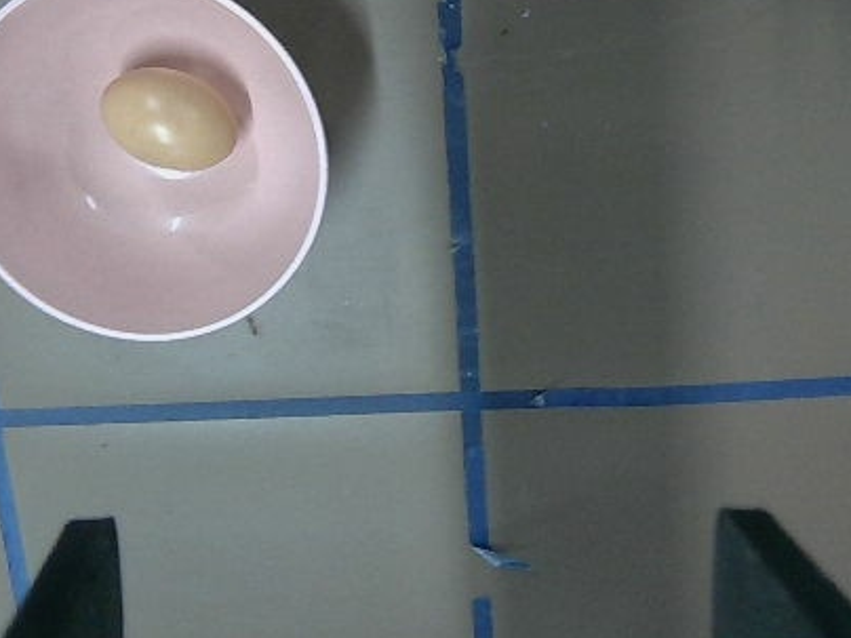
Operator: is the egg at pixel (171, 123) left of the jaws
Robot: yes
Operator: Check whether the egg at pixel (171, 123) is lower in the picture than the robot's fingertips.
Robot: no
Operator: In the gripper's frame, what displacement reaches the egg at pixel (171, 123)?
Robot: left 79 mm; up 60 mm; forward 247 mm
